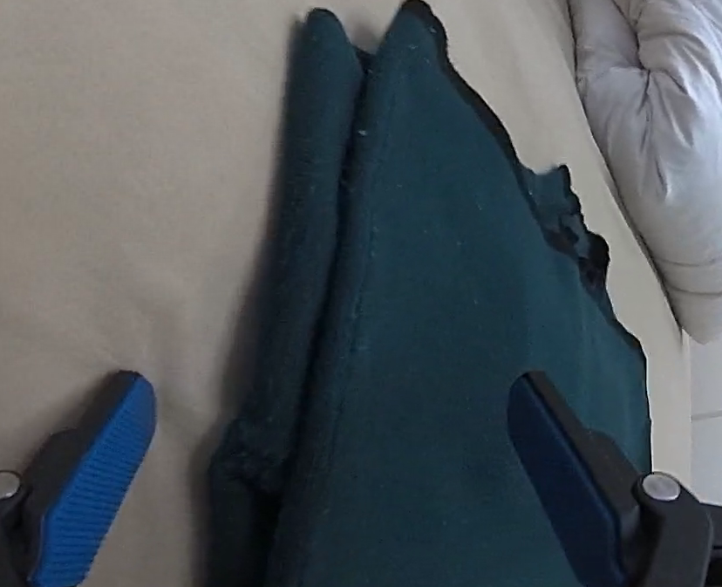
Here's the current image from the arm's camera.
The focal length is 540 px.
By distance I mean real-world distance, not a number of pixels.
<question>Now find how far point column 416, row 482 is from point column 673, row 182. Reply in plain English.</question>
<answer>I'd say 48.9 centimeters.</answer>
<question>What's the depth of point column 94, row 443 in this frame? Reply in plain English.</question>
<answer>7.8 centimeters from the camera.</answer>
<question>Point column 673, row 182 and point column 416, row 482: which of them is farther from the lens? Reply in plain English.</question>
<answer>Point column 673, row 182 is farther.</answer>
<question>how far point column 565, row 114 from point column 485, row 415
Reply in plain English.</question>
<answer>About 31.9 centimeters.</answer>
